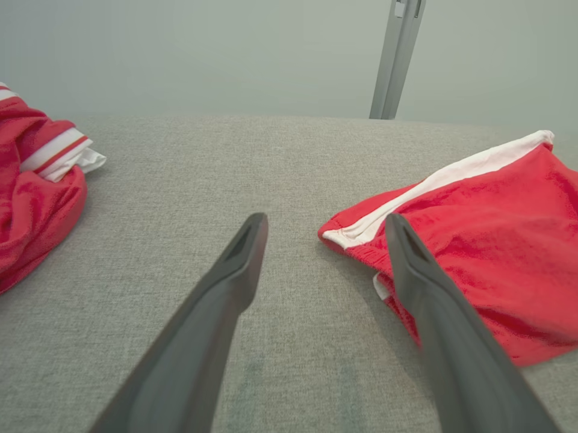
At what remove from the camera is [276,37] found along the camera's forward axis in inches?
22.73

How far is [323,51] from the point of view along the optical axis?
60.1cm

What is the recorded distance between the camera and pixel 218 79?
0.623 metres

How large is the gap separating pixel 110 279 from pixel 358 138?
26.0 cm

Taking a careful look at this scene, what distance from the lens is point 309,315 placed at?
17.0cm

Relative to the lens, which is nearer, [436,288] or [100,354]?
[436,288]

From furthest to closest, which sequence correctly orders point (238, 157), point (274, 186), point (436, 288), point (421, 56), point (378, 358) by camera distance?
point (421, 56) → point (238, 157) → point (274, 186) → point (378, 358) → point (436, 288)

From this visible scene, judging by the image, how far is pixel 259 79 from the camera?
24.84 inches

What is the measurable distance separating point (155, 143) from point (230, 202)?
12.2 cm

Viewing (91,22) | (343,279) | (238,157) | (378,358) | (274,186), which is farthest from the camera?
(91,22)

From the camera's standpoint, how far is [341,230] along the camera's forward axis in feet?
0.650

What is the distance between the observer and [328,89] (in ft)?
2.168

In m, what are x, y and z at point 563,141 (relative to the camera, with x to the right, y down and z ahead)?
(0.374, -0.103, 0.354)

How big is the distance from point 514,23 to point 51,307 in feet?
2.936

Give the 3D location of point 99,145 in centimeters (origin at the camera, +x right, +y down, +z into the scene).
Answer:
(-18.1, -6.8, 29.2)

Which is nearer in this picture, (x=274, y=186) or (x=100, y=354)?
(x=100, y=354)

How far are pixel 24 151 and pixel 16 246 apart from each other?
0.078 m

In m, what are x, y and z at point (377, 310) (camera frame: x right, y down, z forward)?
(0.053, 0.056, 0.173)

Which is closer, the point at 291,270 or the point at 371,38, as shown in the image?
the point at 291,270

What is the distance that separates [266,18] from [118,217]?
51.2 cm

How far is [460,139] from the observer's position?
1.099ft

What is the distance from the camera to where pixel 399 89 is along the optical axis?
660 millimetres

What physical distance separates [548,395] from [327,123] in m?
0.304
